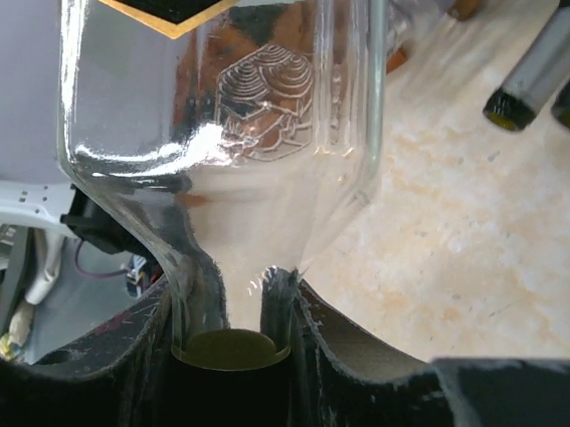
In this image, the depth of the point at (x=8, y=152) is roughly 76.6cm.
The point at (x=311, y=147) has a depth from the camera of 7.6cm.
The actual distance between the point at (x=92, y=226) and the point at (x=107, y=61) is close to 49.3cm.
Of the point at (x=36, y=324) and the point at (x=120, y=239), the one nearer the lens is the point at (x=120, y=239).
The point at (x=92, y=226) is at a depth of 51.7cm.
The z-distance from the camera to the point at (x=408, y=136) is 42.4cm.
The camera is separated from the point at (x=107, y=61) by 7.2cm.
